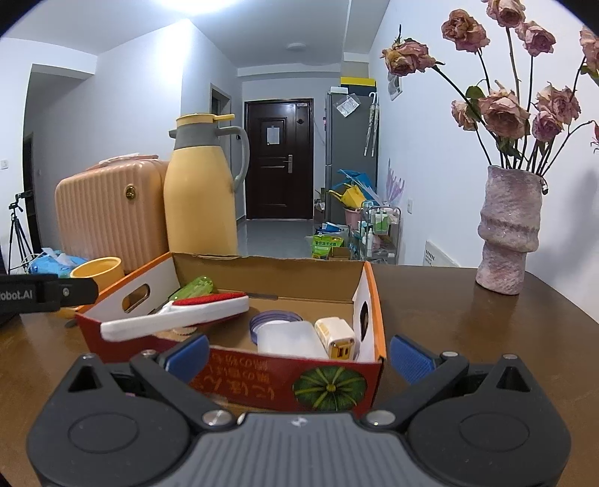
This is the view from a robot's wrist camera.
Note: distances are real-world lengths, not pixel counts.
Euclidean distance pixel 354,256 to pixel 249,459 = 2.4 metres
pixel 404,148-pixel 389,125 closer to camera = pixel 404,148
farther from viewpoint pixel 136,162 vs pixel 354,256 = pixel 354,256
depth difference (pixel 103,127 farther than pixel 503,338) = 2.0 metres
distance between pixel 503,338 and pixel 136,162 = 0.7 metres
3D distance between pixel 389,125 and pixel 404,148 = 0.5 metres
